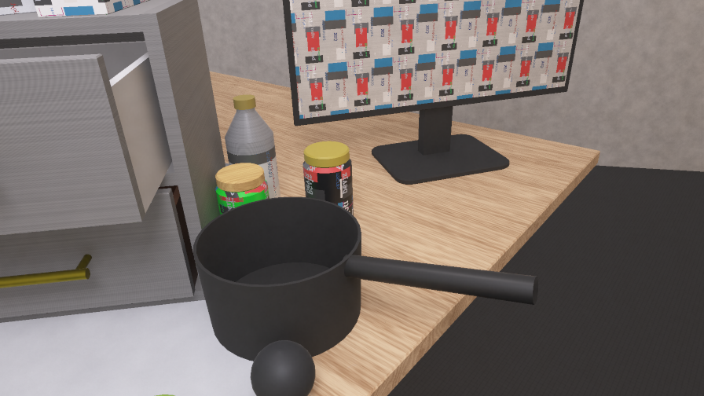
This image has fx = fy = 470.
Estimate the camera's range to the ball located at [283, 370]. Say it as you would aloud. thirty-eight centimetres
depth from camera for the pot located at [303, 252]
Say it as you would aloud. fifty-nine centimetres
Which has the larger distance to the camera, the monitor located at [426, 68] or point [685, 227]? point [685, 227]
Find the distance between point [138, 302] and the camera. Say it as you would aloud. fifty-three centimetres
